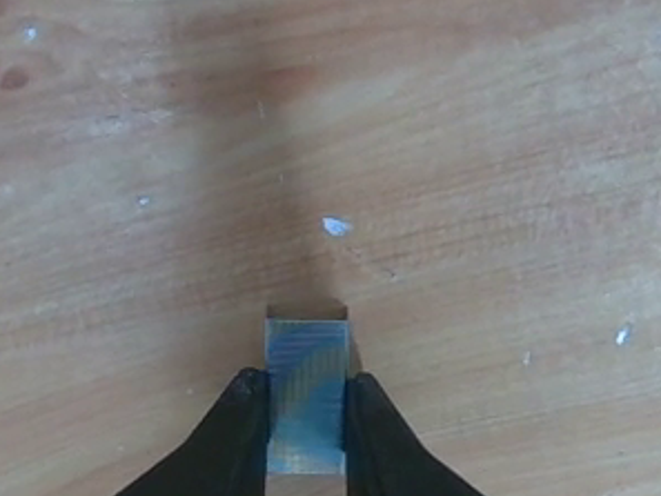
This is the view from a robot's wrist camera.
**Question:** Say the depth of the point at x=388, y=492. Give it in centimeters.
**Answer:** The camera is 10 cm from the point at x=388, y=492.

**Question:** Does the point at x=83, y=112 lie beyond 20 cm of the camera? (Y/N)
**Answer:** N

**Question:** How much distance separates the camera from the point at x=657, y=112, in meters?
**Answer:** Around 0.14 m.

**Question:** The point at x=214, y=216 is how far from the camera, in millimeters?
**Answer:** Maybe 143 mm.

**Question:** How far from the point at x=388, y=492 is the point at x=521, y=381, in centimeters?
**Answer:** Somewhere around 6 cm.

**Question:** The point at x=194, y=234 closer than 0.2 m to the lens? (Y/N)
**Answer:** Y

